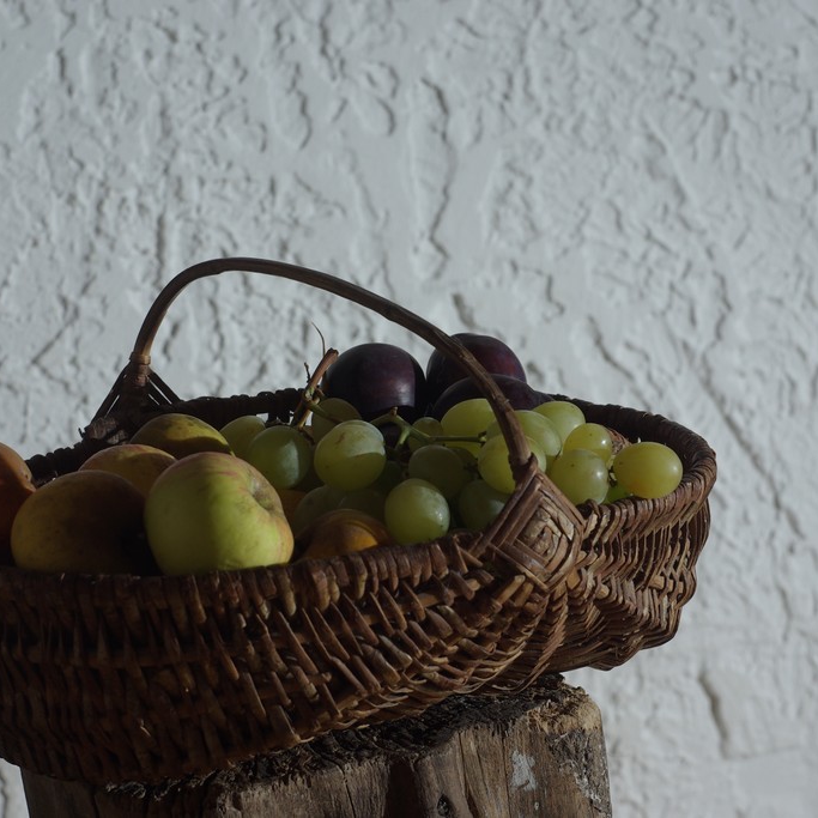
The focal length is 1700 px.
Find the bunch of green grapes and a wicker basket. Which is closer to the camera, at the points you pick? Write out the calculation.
Bunch of green grapes: at (443, 465), depth ~ 73.3 cm
Wicker basket: at (301, 614), depth ~ 65.0 cm
Depths: 65.0 < 73.3
Closer to the camera: wicker basket
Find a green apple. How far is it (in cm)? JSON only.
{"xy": [214, 516], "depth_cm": 66.2}
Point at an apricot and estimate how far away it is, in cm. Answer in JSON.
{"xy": [83, 526], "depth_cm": 67.9}
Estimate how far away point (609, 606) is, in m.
0.714
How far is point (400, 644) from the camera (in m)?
0.664
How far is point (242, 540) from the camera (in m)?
0.665
